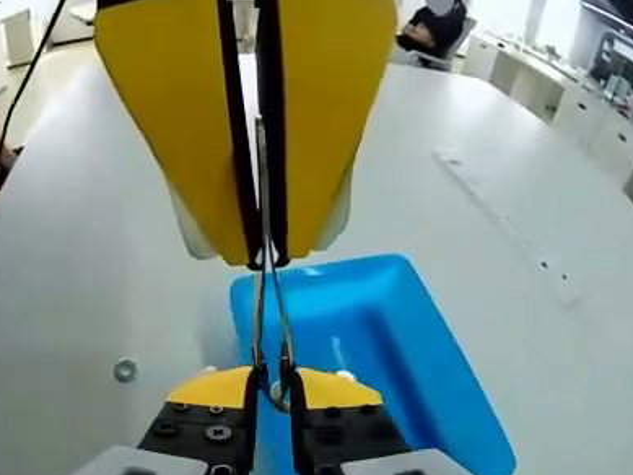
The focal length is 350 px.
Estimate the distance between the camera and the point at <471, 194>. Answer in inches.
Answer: 16.3
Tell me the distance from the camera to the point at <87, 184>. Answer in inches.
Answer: 11.9
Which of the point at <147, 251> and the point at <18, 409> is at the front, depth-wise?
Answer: point at <18, 409>
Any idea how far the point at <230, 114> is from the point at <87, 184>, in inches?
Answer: 13.5
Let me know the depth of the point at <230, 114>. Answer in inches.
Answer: 1.9
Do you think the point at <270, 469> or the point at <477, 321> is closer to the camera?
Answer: point at <270, 469>
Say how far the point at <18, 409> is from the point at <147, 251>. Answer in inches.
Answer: 6.6
